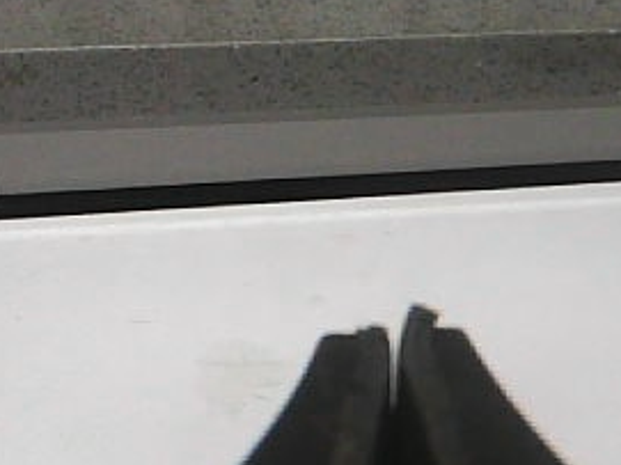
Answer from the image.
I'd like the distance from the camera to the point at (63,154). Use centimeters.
The depth is 58.3 centimeters.
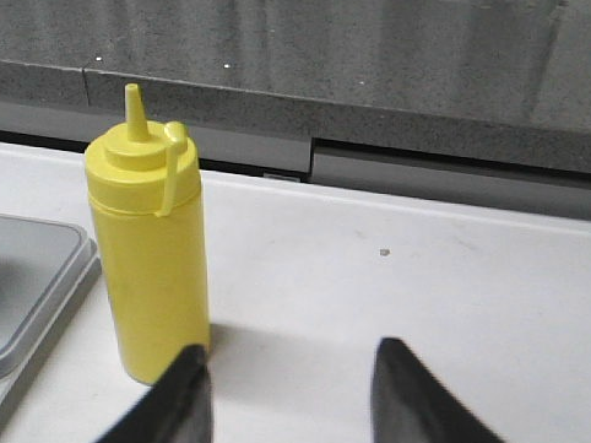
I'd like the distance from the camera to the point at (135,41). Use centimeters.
The depth is 64.4 centimeters.
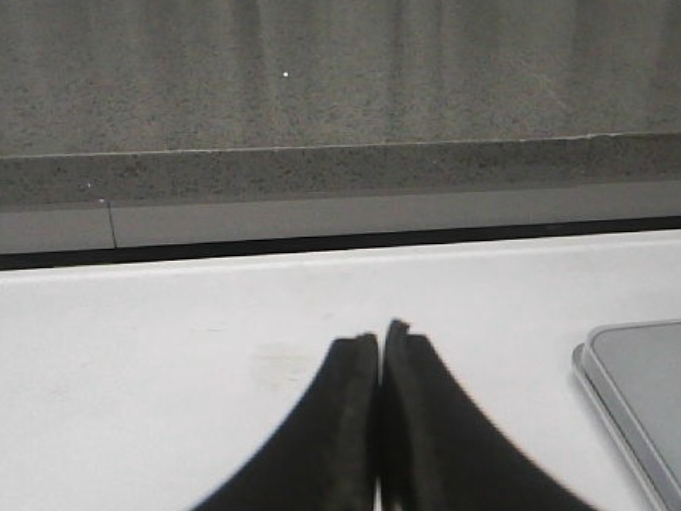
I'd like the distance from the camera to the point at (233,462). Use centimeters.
The depth is 42.8 centimeters.
